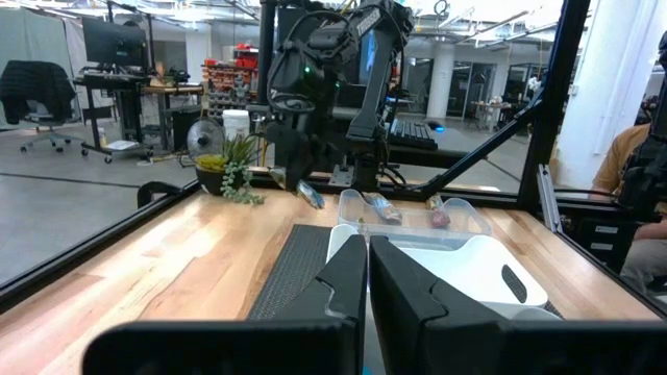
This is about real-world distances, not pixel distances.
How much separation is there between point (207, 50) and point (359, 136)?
4504 millimetres

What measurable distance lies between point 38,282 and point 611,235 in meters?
1.159

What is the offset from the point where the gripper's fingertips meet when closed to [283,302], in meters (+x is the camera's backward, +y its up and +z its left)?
(-0.293, -0.114, 0.073)

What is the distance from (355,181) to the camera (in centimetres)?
79.8

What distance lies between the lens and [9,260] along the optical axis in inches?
73.12

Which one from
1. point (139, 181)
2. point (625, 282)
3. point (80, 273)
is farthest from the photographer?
point (139, 181)

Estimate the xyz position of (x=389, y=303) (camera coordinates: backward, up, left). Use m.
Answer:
(-0.077, -0.026, -0.012)

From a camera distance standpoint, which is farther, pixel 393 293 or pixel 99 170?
pixel 99 170

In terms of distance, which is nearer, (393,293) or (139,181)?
(393,293)

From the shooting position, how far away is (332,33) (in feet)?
1.628

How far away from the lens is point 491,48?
4048 mm

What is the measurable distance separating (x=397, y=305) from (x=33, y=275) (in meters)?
0.531

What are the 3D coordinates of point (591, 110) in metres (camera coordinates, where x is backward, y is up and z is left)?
(-2.645, 0.639, -2.019)

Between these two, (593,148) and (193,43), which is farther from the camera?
(193,43)

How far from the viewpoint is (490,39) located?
4016mm

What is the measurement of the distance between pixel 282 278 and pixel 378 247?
0.378m

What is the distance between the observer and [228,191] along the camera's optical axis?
0.725 m

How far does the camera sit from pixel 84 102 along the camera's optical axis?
3751 millimetres

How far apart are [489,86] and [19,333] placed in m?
4.671

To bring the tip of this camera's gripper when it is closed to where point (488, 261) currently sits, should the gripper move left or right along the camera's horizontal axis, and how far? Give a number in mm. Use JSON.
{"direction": "right", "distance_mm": 178}

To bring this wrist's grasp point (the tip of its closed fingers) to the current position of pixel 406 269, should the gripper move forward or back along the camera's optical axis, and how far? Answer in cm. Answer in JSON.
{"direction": "back", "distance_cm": 3.0}

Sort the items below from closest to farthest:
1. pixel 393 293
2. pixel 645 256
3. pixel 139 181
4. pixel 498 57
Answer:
pixel 393 293
pixel 645 256
pixel 139 181
pixel 498 57

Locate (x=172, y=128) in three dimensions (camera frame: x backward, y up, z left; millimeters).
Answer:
(-3674, 688, 1800)

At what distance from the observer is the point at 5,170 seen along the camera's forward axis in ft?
10.260

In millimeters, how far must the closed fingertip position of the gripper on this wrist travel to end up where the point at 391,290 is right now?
35

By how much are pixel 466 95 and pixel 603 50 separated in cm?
177.3

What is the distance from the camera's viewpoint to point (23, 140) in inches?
159.59
